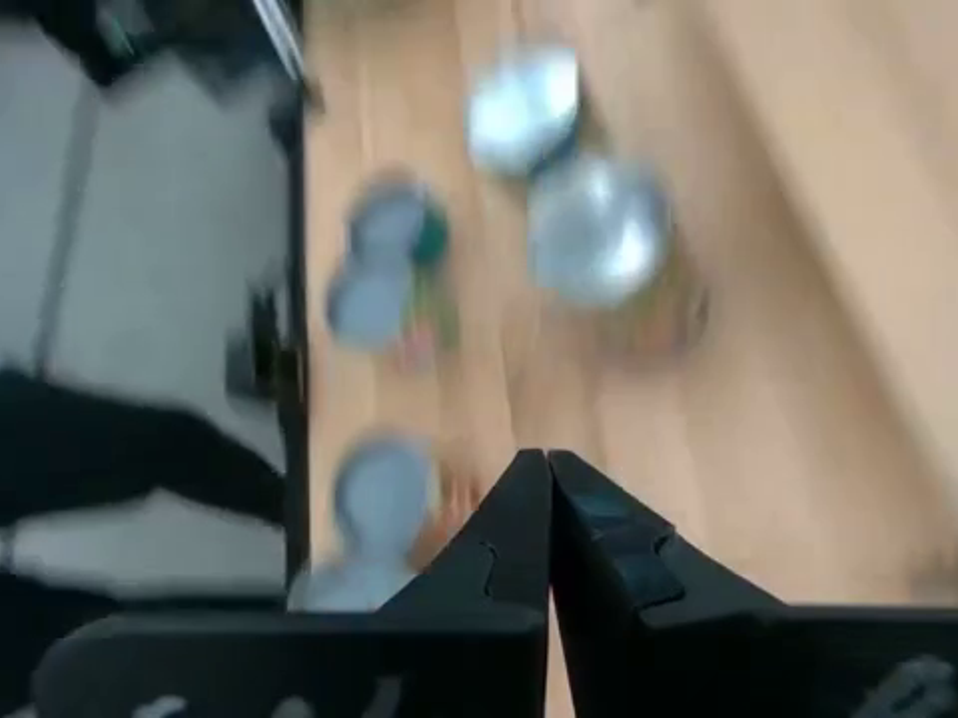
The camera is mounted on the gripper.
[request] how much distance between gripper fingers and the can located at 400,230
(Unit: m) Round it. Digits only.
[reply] 0.33
